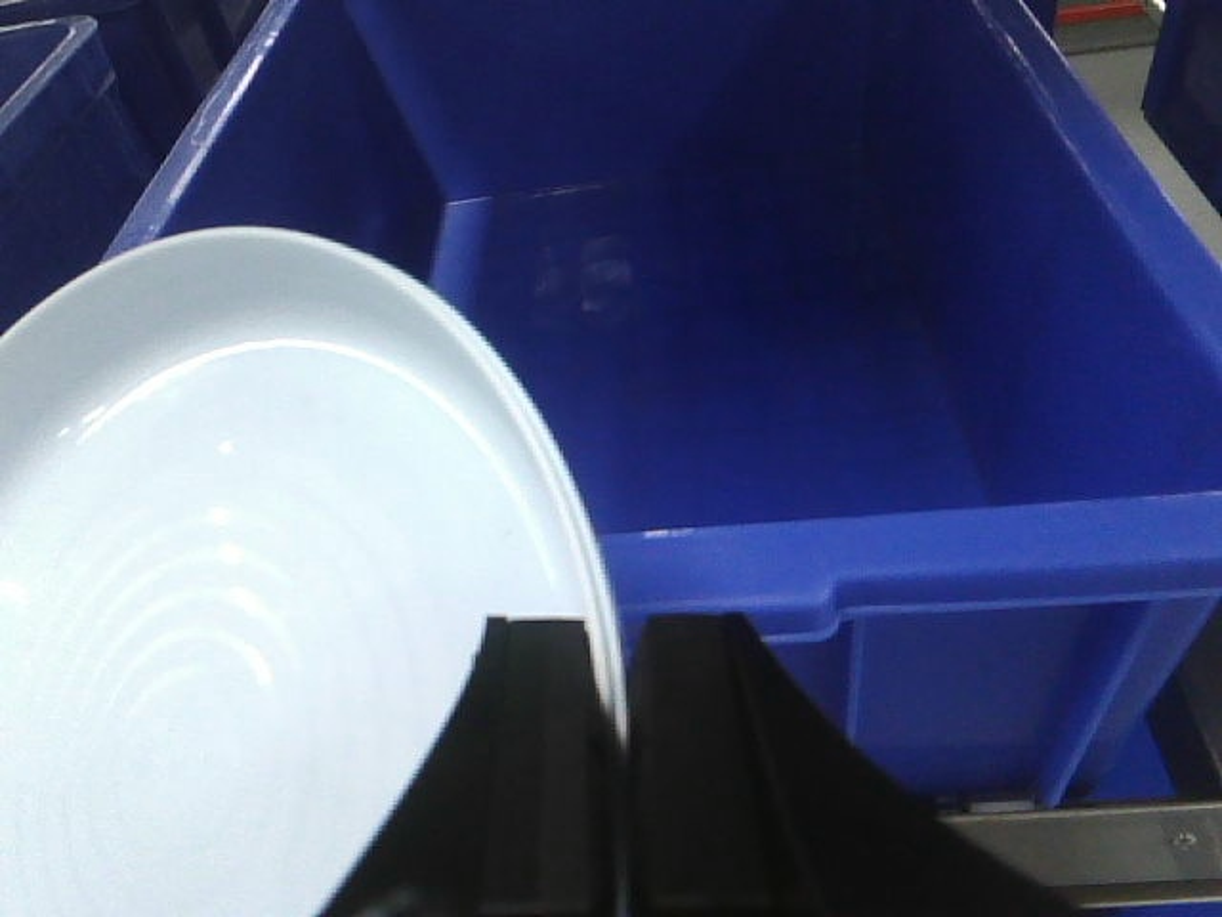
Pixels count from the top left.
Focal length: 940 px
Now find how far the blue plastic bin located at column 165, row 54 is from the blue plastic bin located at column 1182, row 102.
Roughly 62.5 cm in a straight line.
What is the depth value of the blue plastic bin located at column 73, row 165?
Roughly 51.1 cm.
